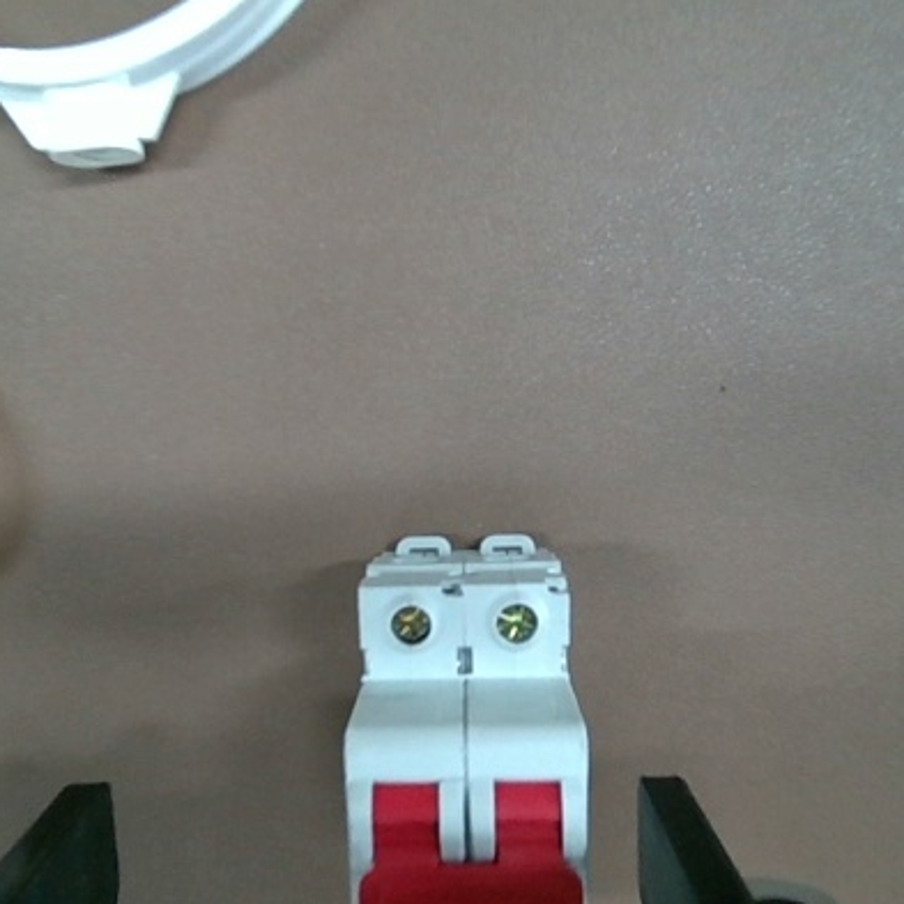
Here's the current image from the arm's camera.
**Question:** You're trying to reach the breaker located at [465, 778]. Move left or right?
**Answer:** Right.

